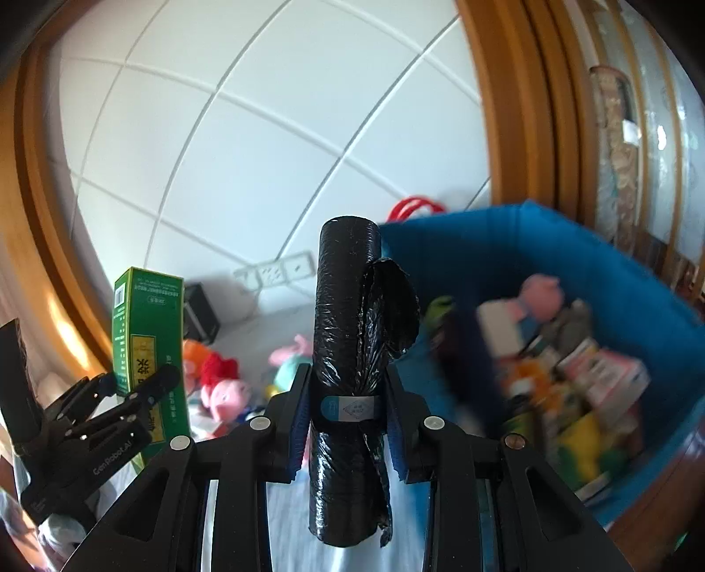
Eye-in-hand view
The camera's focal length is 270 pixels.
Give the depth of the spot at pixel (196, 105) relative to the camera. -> 0.523 m
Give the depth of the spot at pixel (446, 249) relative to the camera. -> 0.555 m
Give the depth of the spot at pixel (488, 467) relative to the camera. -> 0.062 m
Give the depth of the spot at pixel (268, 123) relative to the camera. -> 0.595 m
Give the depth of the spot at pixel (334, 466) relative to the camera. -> 0.095 m
